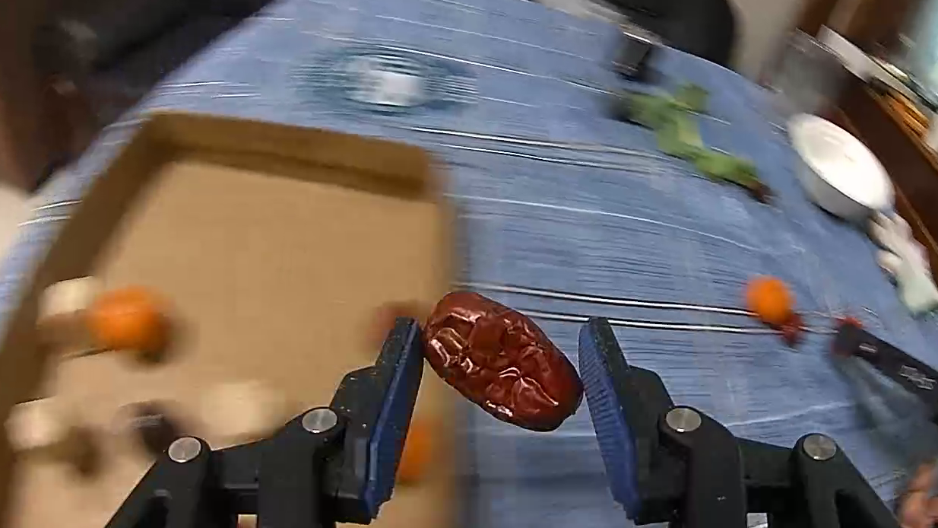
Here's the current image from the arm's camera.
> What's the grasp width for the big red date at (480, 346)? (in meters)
approximately 0.025 meters
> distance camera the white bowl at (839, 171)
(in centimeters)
approximately 48.9 centimeters
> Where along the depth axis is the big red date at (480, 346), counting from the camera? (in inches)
approximately 4.4 inches
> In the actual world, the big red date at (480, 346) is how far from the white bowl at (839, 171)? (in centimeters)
approximately 58.6 centimeters
